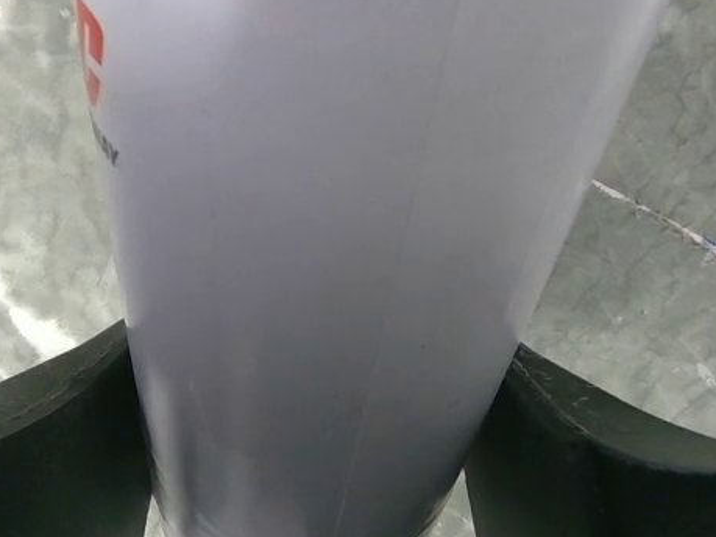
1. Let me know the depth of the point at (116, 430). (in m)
roughly 0.104 m
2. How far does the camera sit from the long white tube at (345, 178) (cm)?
roughly 5.9 cm
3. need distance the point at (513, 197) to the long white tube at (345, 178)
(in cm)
roughly 1.8 cm
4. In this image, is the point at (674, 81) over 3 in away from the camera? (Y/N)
Y
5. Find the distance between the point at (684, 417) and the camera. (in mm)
roughly 176 mm
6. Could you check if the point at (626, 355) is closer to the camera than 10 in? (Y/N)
Y
